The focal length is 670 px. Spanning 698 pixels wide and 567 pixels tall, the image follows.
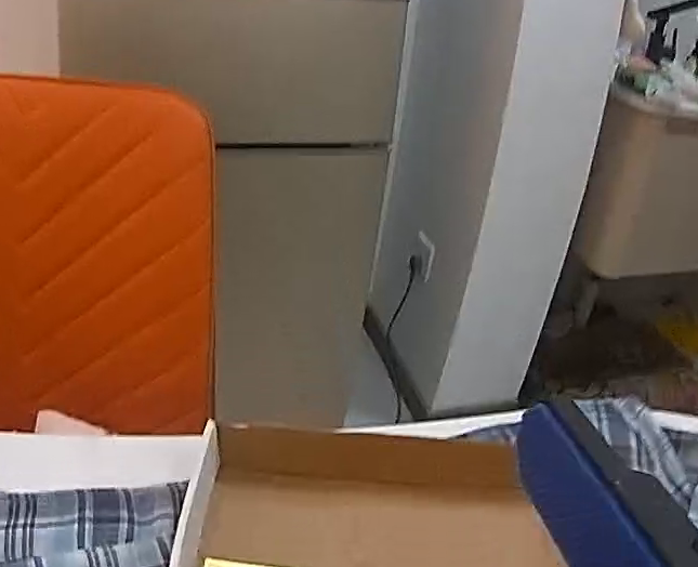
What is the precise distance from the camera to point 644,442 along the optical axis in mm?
457

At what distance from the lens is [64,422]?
0.567 m

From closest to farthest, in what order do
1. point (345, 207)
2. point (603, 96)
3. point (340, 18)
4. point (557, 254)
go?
point (340, 18), point (345, 207), point (603, 96), point (557, 254)

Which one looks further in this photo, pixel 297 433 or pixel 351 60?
pixel 351 60

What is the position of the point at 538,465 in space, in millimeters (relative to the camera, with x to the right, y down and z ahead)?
(33, 31, 109)

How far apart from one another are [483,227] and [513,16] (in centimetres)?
40.3

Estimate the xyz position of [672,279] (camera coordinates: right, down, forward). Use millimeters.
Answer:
(1155, 15, 2168)

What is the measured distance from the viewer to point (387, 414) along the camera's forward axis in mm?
1572

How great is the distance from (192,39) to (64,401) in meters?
0.537

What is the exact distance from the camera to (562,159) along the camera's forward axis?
1.249 m

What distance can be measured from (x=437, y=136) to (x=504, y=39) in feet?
1.084

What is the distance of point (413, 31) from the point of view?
58.41 inches

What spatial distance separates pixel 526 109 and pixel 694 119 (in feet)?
1.451

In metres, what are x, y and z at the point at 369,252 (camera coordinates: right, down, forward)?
(0.035, -0.052, 1.141)

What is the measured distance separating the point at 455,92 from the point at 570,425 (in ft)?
4.306

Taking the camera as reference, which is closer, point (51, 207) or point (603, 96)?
point (51, 207)

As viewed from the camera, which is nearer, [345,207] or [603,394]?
[345,207]

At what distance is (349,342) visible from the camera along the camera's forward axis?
1232 millimetres

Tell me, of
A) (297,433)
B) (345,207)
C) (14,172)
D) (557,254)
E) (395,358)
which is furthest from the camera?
(395,358)

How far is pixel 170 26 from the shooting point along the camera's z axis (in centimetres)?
84.5

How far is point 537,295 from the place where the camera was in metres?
1.415

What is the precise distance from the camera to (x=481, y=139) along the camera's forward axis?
125.2 cm

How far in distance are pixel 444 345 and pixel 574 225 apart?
0.377 meters
